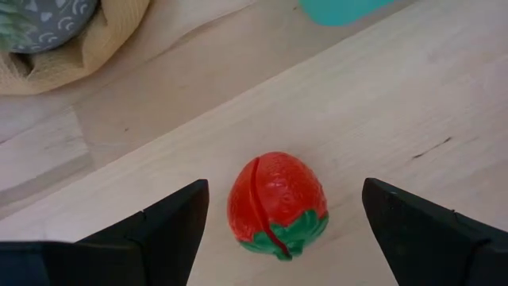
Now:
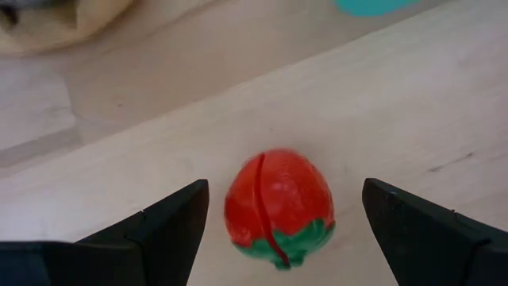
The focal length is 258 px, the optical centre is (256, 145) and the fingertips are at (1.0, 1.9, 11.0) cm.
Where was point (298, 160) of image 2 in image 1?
[288, 160]
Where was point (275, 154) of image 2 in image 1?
[268, 157]
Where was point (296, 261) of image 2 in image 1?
[295, 250]
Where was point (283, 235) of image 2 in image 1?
[280, 227]
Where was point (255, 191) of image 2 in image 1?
[251, 190]
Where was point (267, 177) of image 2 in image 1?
[261, 177]
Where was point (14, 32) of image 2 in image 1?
[31, 77]
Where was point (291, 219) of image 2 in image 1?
[285, 212]
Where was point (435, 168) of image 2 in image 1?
[416, 154]
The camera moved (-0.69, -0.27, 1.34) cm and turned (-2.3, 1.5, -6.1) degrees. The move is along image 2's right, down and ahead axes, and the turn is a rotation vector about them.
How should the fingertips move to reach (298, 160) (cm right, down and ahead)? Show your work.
In image 1: (288, 160)
Lens distortion: small
With the camera's turn undone = (288, 160) rotated by (2.3, -1.5, 6.1) degrees = (280, 153)
Parallax in x = 280 - 298 = -18 px
Pixels from centre = 280 - 256 = 24 px
Depth = (focal length × move right - pixels from centre × move ahead) / parallax = (258 × (-0.69) - 24 × 1.34) / (-18) = (-178.02 - 32.16) / (-18) = -210.18 / (-18) = 11.7 cm
Right of the camera = (x - centre x) × depth / focal length = (298 - 256) × 11.7 / 258 = 1.9 cm
Down from the camera = (y - centre y) × depth / focal length = (160 - 145) × 11.7 / 258 = 0.7 cm
Offset = (right, down, depth) - fingertips = (1.9, 0.7, 11.7) - (1.0, 1.9, 11.0) = (0.9, -1.2, 0.7) cm
Between the fingers? maybe
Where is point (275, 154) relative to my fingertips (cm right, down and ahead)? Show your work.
In image 1: (268, 157)
Lens distortion: small
With the camera's turn undone = (268, 157) rotated by (2.3, -1.5, 6.1) degrees = (260, 147)
Parallax in x = 260 - 275 = -15 px
Pixels from centre = 260 - 256 = 4 px
Depth = (focal length × move right - pixels from centre × move ahead) / parallax = (258 × (-0.69) - 4 × 1.34) / (-15) = (-178.02 - 5.36) / (-15) = -183.38 / (-15) = 12.2 cm
Right of the camera = (x - centre x) × depth / focal length = (275 - 256) × 12.2 / 258 = 0.9 cm
Down from the camera = (y - centre y) × depth / focal length = (154 - 145) × 12.2 / 258 = 0.4 cm
Offset = (right, down, depth) - fingertips = (0.9, 0.4, 12.2) - (1.0, 1.9, 11.0) = (-0.1, -1.5, 1.2) cm
Between the fingers? no
